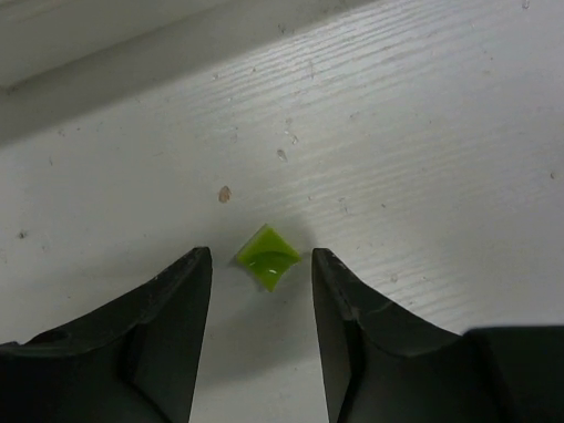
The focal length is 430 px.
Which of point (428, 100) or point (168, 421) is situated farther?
point (428, 100)

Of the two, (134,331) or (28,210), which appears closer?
(134,331)

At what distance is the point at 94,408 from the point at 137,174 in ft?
0.334

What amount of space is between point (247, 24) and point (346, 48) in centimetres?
3.5

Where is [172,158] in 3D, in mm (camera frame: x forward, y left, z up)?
(150, 38, 18)

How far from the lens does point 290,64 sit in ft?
0.494

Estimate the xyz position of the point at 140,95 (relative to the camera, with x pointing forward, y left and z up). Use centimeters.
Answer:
(14.7, 4.8, 3.9)

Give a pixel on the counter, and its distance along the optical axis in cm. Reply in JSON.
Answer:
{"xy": [459, 104], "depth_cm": 15.8}

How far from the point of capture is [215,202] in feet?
0.501

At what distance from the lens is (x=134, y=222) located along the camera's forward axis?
15.1 cm

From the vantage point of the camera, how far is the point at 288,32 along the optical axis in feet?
0.490

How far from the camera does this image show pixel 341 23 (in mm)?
151

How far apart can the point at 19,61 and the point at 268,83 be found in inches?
2.98

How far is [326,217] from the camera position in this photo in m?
0.157

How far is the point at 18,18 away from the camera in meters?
0.095

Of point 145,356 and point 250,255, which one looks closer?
point 145,356

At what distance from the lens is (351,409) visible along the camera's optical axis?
0.213 feet

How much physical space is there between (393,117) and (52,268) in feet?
0.431
